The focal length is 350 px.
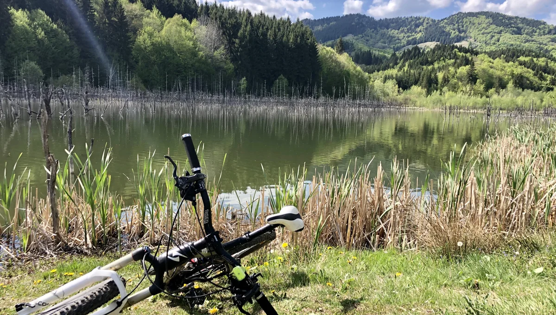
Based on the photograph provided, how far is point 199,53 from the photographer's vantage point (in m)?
52.8

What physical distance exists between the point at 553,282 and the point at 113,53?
57975mm

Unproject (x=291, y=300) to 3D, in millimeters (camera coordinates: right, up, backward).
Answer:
(108, -1176, -2848)

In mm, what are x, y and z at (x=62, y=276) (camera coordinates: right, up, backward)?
(-2120, -1178, -3426)

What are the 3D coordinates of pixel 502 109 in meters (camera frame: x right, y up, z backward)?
(40.12, 8.59, -62.03)

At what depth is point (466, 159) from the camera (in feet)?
44.7

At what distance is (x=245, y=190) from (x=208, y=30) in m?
54.9

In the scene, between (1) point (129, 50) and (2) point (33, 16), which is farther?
(1) point (129, 50)

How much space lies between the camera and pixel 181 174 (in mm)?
8891

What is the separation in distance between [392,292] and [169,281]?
1.79m

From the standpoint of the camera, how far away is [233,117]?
93.9 feet

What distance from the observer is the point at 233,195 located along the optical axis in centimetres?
809

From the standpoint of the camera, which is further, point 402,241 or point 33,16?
point 33,16

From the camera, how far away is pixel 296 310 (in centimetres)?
271

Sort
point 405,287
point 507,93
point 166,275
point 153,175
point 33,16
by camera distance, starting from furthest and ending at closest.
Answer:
point 507,93 > point 33,16 > point 153,175 > point 405,287 > point 166,275

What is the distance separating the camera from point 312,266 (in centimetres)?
358

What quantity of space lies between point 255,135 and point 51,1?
167 ft

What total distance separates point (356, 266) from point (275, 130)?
17879mm

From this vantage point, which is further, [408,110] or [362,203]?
[408,110]

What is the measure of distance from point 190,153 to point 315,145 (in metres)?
14.6

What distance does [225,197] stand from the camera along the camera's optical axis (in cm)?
776

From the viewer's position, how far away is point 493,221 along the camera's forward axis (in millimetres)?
4418

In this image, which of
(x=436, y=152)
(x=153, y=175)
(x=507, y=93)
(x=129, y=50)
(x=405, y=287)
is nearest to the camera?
(x=405, y=287)
